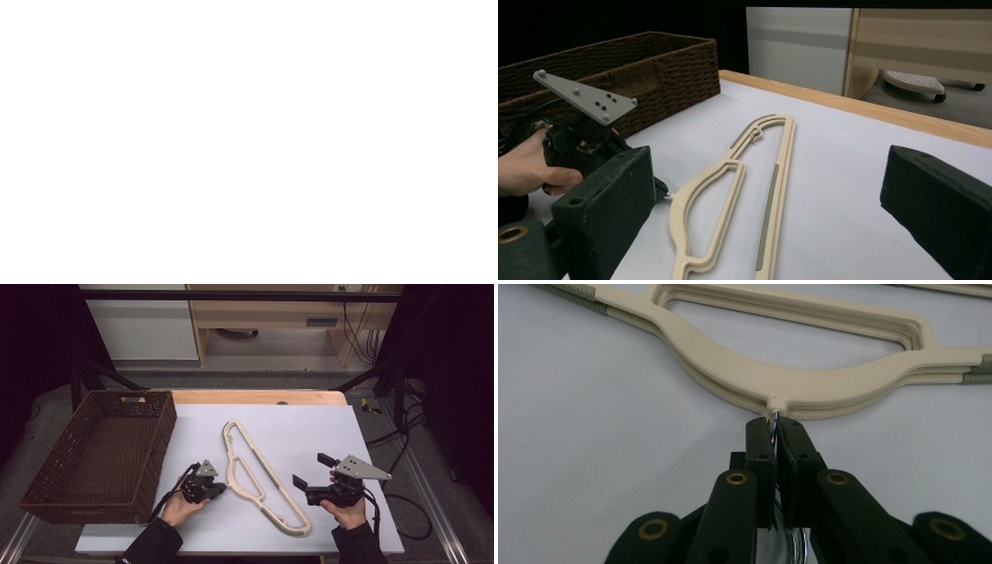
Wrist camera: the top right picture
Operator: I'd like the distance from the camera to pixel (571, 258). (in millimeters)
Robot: 60
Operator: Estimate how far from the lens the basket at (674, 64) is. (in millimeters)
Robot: 475
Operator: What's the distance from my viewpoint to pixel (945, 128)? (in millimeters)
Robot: 419
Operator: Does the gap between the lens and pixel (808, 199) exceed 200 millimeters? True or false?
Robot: True
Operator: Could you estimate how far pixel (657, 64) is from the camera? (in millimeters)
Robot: 451
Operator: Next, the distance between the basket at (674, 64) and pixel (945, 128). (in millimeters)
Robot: 487
